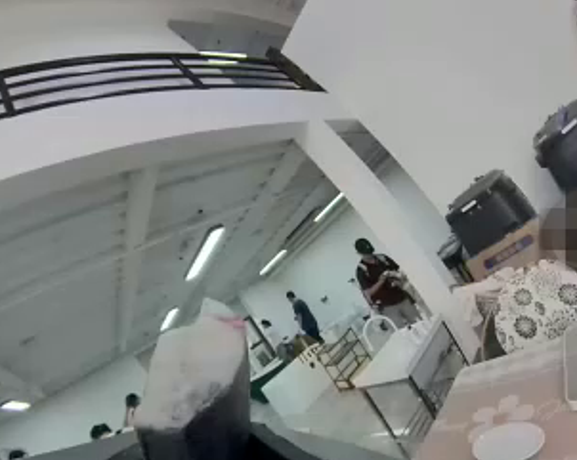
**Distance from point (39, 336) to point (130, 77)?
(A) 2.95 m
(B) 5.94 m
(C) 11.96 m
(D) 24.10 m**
(A) 2.95 m

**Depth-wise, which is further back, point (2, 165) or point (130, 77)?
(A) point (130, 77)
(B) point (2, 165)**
(A) point (130, 77)

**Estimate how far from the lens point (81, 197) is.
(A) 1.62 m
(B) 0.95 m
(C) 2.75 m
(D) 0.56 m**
(A) 1.62 m

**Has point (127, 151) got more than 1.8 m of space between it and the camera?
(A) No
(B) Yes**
(A) No

